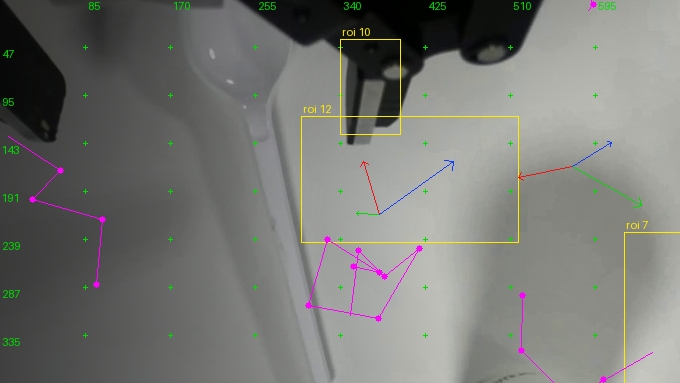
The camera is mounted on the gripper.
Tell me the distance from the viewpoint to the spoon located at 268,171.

7.7 inches

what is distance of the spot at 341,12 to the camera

3.5 inches

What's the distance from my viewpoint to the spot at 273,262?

7.6 inches

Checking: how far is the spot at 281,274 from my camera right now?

7.6 inches

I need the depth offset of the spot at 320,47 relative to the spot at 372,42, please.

3.8 inches

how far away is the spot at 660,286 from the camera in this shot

8.6 inches

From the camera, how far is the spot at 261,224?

7.6 inches

